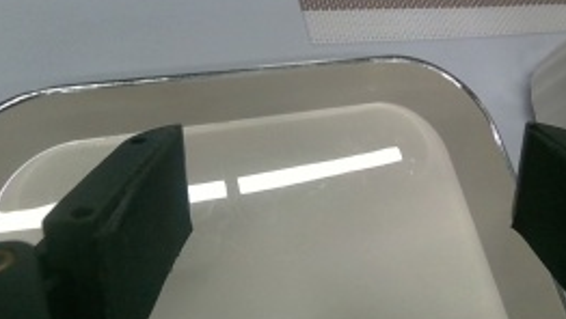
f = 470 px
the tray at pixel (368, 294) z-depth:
140 millimetres
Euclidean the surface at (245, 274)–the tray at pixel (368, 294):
37 millimetres
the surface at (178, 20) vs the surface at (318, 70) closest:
the surface at (318, 70)
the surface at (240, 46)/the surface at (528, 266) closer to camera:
the surface at (528, 266)
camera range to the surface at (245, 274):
134 millimetres
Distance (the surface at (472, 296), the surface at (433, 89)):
67 millimetres
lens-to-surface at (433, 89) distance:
151 millimetres
